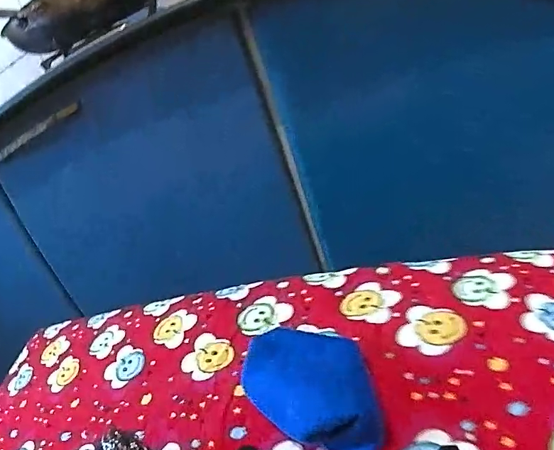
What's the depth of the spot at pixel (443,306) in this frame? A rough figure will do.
10 inches

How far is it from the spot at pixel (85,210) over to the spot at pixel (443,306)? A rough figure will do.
18 inches

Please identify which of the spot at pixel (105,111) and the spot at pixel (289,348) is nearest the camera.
The spot at pixel (289,348)

